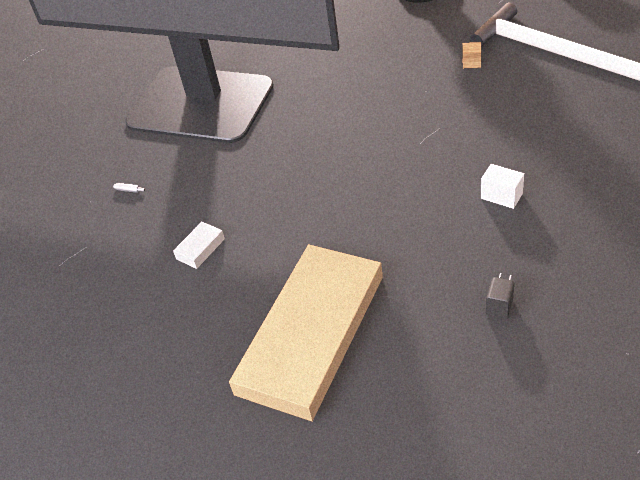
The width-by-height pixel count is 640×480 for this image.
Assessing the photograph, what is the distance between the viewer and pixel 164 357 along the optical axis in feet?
3.444

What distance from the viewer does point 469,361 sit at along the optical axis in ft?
3.246

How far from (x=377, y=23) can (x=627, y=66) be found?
0.447m

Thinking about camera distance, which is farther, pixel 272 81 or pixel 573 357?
pixel 272 81

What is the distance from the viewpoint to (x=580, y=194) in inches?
45.26

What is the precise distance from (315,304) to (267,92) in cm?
48.5

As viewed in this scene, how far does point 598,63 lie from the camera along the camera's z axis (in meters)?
1.317

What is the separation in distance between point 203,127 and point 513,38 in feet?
1.792

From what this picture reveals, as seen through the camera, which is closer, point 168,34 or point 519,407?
point 519,407

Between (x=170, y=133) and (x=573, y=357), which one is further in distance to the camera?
(x=170, y=133)

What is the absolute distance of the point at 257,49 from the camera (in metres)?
1.487

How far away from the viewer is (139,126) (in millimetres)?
1362

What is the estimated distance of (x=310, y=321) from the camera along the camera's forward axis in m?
1.020

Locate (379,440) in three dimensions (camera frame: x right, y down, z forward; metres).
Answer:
(0.068, 0.228, 0.934)

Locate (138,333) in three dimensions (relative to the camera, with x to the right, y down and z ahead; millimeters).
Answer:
(-239, 123, 1081)

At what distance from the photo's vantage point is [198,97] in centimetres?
139.4

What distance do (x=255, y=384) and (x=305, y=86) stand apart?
609 millimetres
